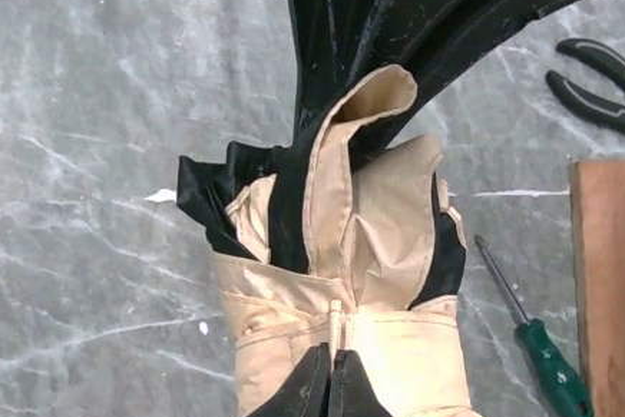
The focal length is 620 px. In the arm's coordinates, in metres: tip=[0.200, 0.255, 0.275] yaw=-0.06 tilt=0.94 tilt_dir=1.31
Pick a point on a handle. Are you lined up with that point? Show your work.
Handle: pixel (595, 109)
Where the gripper would land if it went straight down: (240, 329)
Gap right in the image ≈ 0.267 m
Gap up in the image ≈ 0.168 m
Image right, in the arm's axes = (cos(yaw), sin(yaw)) = (cos(-0.06), sin(-0.06)) = (0.998, -0.060)
Image up, in the arm's axes = (-sin(yaw), cos(yaw)) = (0.060, 0.998)
Move = gap right × image right + gap up × image up = 0.267 × (0.998, -0.060) + 0.168 × (0.060, 0.998) = (0.277, 0.152) m
New position = tip + move = (0.200, 0.255) + (0.277, 0.152) = (0.477, 0.407) m
Length of the move = √(0.277² + 0.152²) = 0.316 m
Lined up (within 0.02 m)? 0.316 ≥ 0.02, so no
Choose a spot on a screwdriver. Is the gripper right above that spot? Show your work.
Screwdriver: pixel (565, 390)
Where the gripper would land if it went straight down: (240, 329)
Gap right in the image ≈ 0.232 m
Gap up in the image ≈ -0.045 m
Image right, in the arm's axes = (cos(yaw), sin(yaw)) = (cos(-0.06), sin(-0.06)) = (0.998, -0.060)
Image up, in the arm's axes = (-sin(yaw), cos(yaw)) = (0.060, 0.998)
Move = gap right × image right + gap up × image up = 0.232 × (0.998, -0.060) + (-0.045) × (0.060, 0.998) = (0.229, -0.059) m
New position = tip + move = (0.200, 0.255) + (0.229, -0.059) = (0.429, 0.196) m
Length of the move = √(0.229² + (-0.059)²) = 0.236 m
Lined up (within 0.02 m)? 0.236 ≥ 0.02, so no
